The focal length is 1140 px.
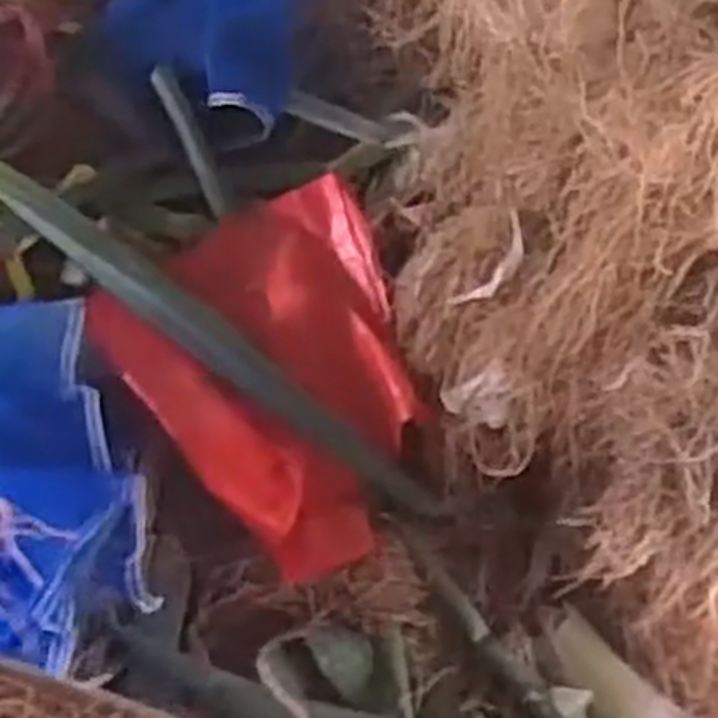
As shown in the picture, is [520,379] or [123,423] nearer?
[520,379]

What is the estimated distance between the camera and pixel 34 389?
2.380 ft

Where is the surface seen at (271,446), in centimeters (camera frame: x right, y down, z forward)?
(-5.2, 5.3, 70.7)

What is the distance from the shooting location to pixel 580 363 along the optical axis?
1.953ft

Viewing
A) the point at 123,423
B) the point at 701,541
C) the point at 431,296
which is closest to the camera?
the point at 701,541

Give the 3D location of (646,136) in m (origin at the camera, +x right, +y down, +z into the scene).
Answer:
(0.141, -0.109, 0.547)

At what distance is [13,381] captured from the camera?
2.371ft

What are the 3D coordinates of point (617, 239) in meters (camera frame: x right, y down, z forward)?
(0.128, -0.059, 0.557)

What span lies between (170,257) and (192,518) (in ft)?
0.600

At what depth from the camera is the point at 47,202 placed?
2.559 feet

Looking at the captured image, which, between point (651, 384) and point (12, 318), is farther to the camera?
point (12, 318)

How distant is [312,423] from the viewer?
2.349 feet

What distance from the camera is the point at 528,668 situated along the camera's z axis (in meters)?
0.638

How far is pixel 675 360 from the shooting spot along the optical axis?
21.85 inches

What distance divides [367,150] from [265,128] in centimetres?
7.5

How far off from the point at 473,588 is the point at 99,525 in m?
0.229

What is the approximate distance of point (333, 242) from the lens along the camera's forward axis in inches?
29.89

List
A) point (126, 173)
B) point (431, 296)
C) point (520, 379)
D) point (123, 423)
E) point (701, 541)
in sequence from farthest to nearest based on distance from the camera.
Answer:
point (126, 173)
point (123, 423)
point (431, 296)
point (520, 379)
point (701, 541)

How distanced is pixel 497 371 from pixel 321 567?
6.29 inches

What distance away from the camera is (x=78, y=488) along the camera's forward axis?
0.712 metres

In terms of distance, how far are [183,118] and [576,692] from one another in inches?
18.84

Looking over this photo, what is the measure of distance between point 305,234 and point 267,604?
244 millimetres

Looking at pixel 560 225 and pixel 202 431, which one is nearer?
pixel 560 225
